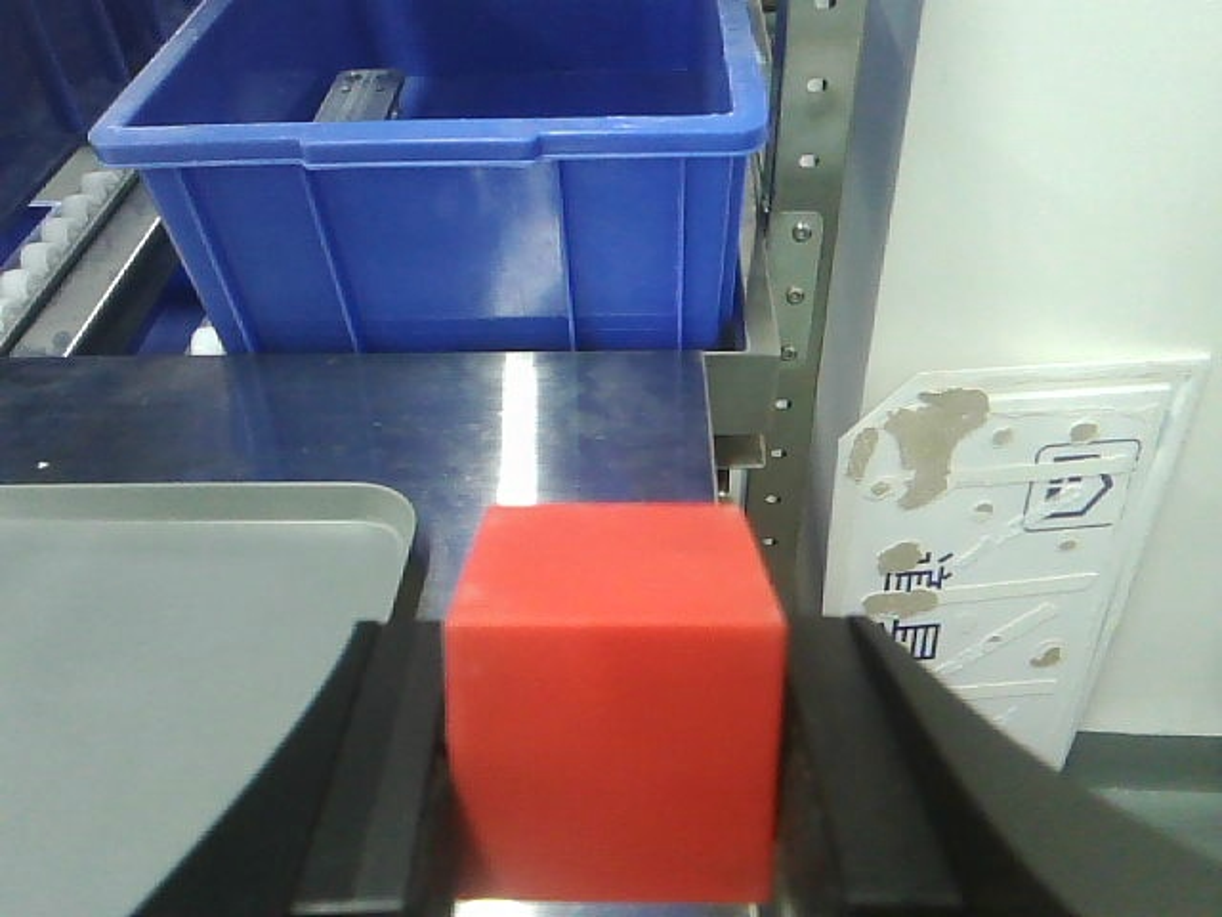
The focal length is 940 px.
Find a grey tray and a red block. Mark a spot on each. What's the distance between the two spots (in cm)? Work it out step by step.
Grey tray: pixel (180, 616), depth ≈ 39.3 cm
Red block: pixel (617, 629), depth ≈ 9.1 cm
Offset in the image plane ≈ 18.6 cm
Depth offset = 39.3 - 9.1 = 30.2 cm
Total distance = sqrt(offset in the image plane^2 + depth offset^2) = sqrt(18.6^2 + 30.2^2) = 35.5 cm
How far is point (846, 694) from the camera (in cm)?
10.0
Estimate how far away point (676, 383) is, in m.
0.536
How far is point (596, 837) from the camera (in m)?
0.098
